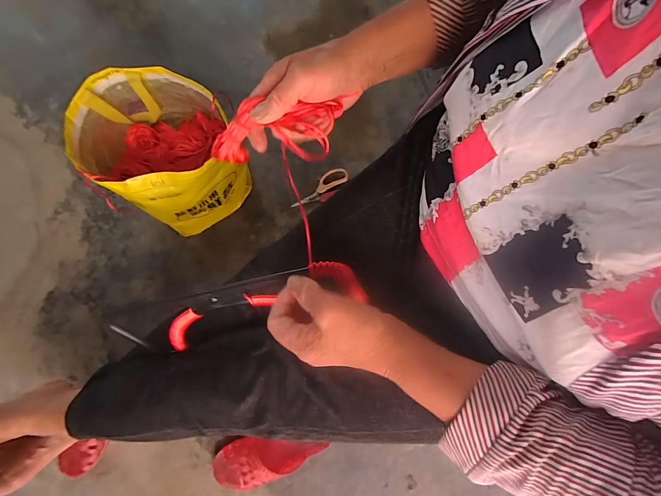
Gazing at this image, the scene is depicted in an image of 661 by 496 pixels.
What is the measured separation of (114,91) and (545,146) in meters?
0.68

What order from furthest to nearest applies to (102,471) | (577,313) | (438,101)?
(102,471) > (438,101) > (577,313)

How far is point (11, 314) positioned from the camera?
0.72 meters

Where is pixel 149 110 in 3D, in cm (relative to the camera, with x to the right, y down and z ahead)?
(-36.0, -27.3, 66.5)

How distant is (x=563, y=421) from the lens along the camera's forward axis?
239mm

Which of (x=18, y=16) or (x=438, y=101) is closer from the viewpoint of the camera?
(x=438, y=101)

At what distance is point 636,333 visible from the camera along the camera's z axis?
187 millimetres

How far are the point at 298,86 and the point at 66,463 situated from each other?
32.88 inches

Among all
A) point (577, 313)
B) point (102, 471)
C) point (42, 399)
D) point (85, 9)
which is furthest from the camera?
point (85, 9)

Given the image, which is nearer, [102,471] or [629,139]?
[629,139]

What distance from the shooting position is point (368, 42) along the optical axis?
323 millimetres

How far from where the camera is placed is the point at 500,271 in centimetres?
26.2

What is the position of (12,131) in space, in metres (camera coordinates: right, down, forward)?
(-0.771, -0.283, 0.809)

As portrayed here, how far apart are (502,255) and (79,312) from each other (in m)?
0.83

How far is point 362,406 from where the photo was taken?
0.34 m

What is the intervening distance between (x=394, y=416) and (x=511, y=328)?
0.473ft

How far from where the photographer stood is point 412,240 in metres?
0.36

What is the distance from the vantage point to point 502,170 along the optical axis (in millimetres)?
256

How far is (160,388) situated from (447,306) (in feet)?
1.30

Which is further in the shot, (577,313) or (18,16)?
(18,16)

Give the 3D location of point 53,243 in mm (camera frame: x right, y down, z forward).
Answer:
(-628, -9, 757)

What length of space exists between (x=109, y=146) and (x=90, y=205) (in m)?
0.22

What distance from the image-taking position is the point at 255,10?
2.901 feet
